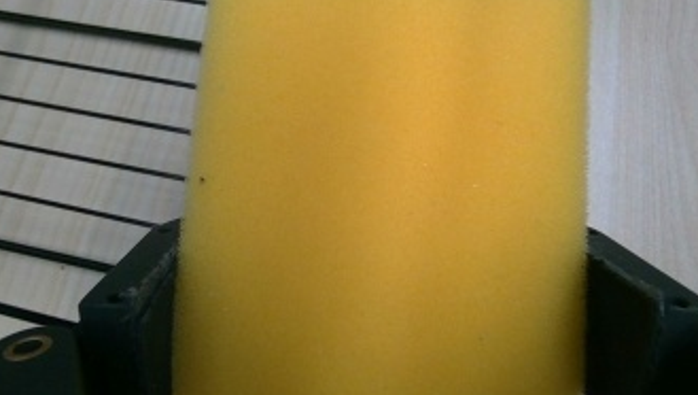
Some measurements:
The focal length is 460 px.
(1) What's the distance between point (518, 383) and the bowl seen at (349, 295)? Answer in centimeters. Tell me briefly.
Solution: I don't see a bowl.
(2) In this picture, how far from the camera is point (603, 49)? Answer in centimeters. Tell me briefly.
Solution: Judging by eye, point (603, 49) is 21.0 cm from the camera.
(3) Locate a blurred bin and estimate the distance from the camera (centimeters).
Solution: This photo doesn't show any blurred bin.
(4) Find a yellow sponge and give the pixel.
Solution: (378, 215)
(5) depth of point (431, 383)
Answer in centimeters. Use a full sentence.
Solution: From where the picture was taken, point (431, 383) is about 7.0 cm away.
